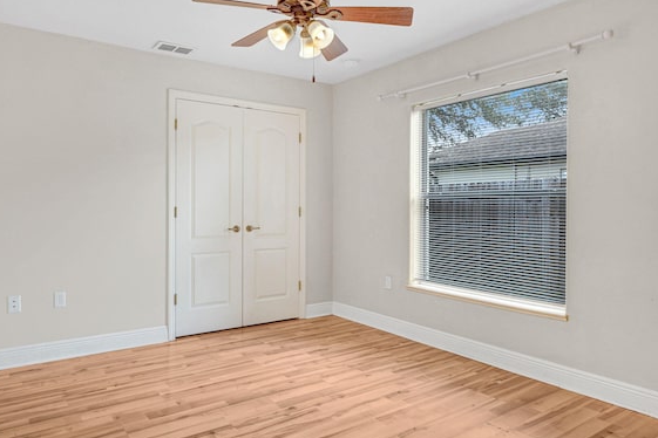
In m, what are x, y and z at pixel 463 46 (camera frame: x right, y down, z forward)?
(1.07, -1.37, 3.73)

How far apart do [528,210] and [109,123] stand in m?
3.37

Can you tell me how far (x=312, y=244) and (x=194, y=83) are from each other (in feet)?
6.60

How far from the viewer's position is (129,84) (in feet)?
12.9

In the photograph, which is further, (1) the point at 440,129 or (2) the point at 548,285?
(1) the point at 440,129

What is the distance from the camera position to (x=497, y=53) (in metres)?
3.48

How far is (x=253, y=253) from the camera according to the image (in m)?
4.65

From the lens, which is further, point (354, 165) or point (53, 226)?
point (354, 165)

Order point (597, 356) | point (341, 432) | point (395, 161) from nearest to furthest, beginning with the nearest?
point (341, 432) → point (597, 356) → point (395, 161)

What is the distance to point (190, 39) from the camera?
373 cm

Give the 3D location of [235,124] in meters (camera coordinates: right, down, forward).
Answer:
(-0.91, -0.92, 4.51)

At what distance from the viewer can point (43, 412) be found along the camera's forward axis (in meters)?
2.64

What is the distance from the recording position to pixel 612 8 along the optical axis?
2.84 meters

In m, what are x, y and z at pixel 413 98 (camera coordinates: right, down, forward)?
(0.75, -1.07, 4.18)

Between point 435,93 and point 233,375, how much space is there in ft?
9.13

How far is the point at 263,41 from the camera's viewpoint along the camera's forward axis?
3787 mm

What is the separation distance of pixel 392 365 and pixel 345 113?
273 centimetres

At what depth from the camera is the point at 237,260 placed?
4.54 meters

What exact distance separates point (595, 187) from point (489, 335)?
1.31m

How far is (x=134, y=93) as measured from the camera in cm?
395

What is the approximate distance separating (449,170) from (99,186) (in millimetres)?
2913

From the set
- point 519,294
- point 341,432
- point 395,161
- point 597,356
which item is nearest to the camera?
point 341,432

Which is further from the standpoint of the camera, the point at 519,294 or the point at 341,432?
the point at 519,294
